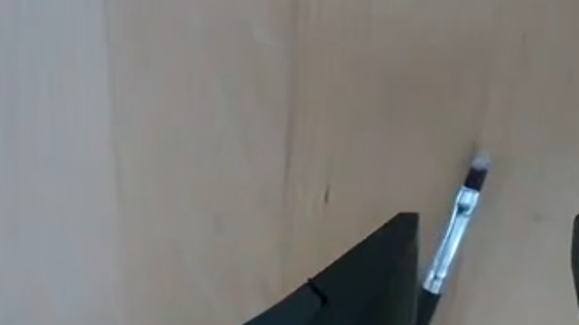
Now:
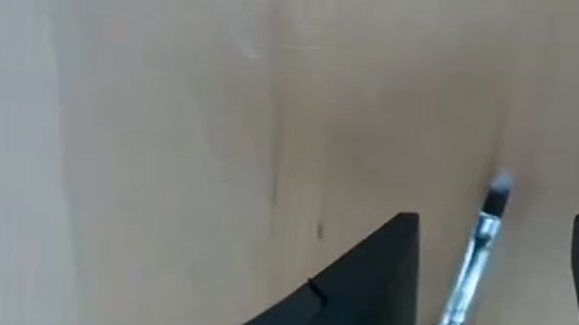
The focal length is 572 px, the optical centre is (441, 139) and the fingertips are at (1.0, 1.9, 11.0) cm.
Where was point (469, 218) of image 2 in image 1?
[453, 190]
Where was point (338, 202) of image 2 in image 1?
[341, 175]
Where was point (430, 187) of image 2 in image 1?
[420, 163]
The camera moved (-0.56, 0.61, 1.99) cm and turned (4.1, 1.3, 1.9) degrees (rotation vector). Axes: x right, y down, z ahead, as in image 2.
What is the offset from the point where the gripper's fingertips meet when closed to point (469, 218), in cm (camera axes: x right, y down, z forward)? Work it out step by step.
In image 1: (453, 190)
Lens distortion: small
Corrected for the turn = (453, 190) rotated by (-4.1, -1.3, -1.9) degrees = (442, 231)
Disparity in x = 442 - 469 = -27 px
Pixels from centre = 442 - 441 = 1 px
Depth = (focal length · move right - pixels from centre · move ahead) / disparity = (572 · (-0.56) - 1 · 1.99) / (-27) = (-320.32 - 1.99) / (-27) = -322.31 / (-27) = 11.9 cm
Right of the camera = (x - centre x) · depth / focal length = (469 - 441) · 11.9 / 572 = 0.6 cm
Down from the camera = (y - centre y) · depth / focal length = (218 - 139) · 11.9 / 572 = 1.6 cm
From the fingertips = (right, down, depth) - fingertips = (0.6, 1.6, 11.9) - (1.0, 1.9, 11.0) = (-0.4, -0.3, 0.9) cm
Between the fingers? maybe
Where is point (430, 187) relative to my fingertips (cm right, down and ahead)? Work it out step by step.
In image 1: (420, 163)
Lens distortion: small
Corrected for the turn = (420, 163) rotated by (-4.1, -1.3, -1.9) degrees = (408, 205)
Disparity in x = 408 - 430 = -22 px
Pixels from centre = 408 - 441 = -33 px
Depth = (focal length · move right - pixels from centre · move ahead) / disparity = (572 · (-0.56) - (-33) · 1.99) / (-22) = (-320.32 - (-65.67)) / (-22) = -254.65 / (-22) = 11.6 cm
Right of the camera = (x - centre x) · depth / focal length = (430 - 441) · 11.6 / 572 = -0.2 cm
Down from the camera = (y - centre y) · depth / focal length = (187 - 139) · 11.6 / 572 = 1.0 cm
From the fingertips = (right, down, depth) - fingertips = (-0.2, 1.0, 11.6) - (1.0, 1.9, 11.0) = (-1.2, -0.9, 0.6) cm
Between the fingers? maybe
